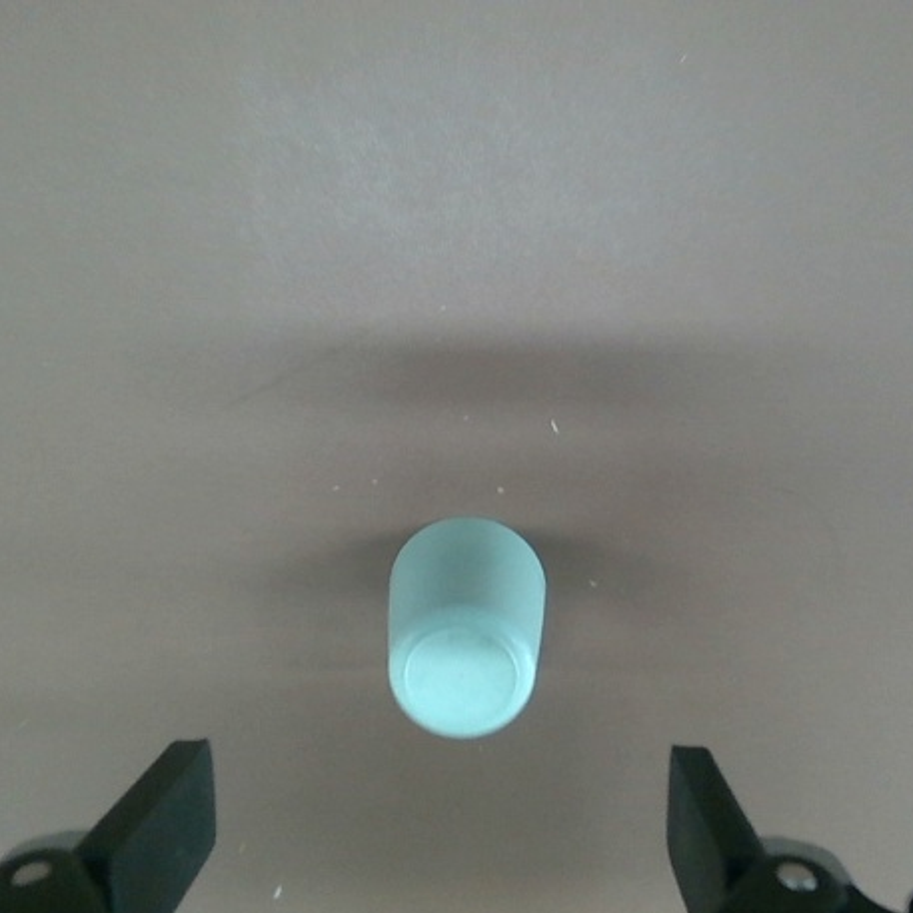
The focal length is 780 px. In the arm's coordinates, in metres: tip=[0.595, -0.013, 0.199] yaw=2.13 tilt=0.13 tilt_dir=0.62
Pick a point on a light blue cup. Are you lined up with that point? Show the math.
Light blue cup: pixel (466, 584)
Where the gripper would land: (469, 504)
Offset right in the picture ≈ 0.000 m
Offset up in the picture ≈ -0.017 m
Picture right, in the arm's axes = (cos(yaw), sin(yaw)) = (cos(2.13), sin(2.13)) = (-0.531, 0.848)
Picture up, in the arm's axes = (-sin(yaw), cos(yaw)) = (-0.848, -0.531)
Move = offset right * picture right + offset up * picture up = 0.000 * (-0.531, 0.848) + (-0.017) * (-0.848, -0.531) = (0.014, 0.009) m
New position = tip + move = (0.595, -0.013) + (0.014, 0.009) = (0.609, -0.004) m
Distance to move = sqrt(0.014^2 + 0.009^2) = 0.017 m
Lined up (within 0.02 m)? 0.017 < 0.02, so yes
